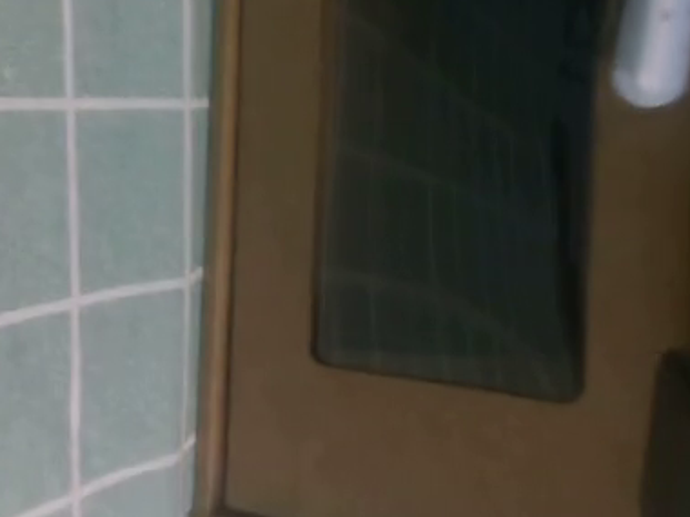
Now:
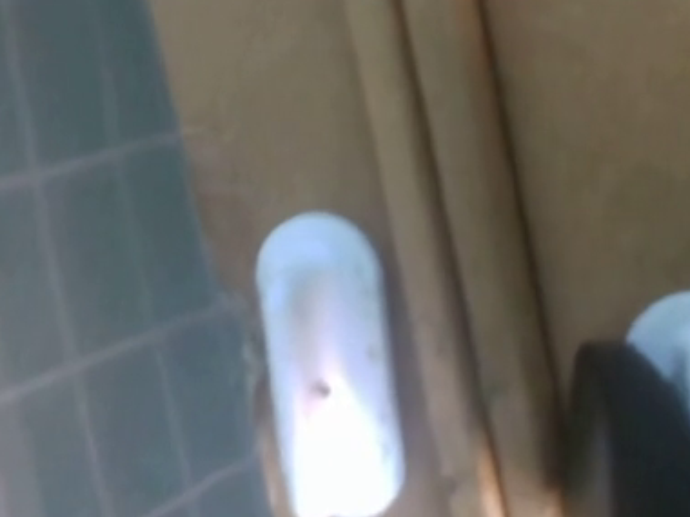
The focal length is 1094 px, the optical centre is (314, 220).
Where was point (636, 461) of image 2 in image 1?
on the gripper
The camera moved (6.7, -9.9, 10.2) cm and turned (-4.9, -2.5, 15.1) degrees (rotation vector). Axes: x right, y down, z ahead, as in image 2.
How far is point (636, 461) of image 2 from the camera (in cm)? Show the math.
Same point in image 1: it moves with the camera, so can't triangulate
Depth by eye ≈ 8.5 cm
